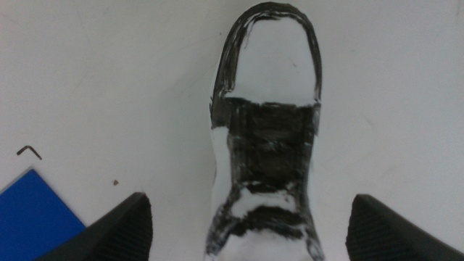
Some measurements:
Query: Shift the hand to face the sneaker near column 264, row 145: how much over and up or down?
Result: Right by 0.008 m, up by 0.014 m.
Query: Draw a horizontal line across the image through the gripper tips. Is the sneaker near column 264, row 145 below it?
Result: No.
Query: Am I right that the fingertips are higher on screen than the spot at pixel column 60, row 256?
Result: Yes.
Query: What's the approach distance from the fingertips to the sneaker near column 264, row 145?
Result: Roughly 0.034 m.
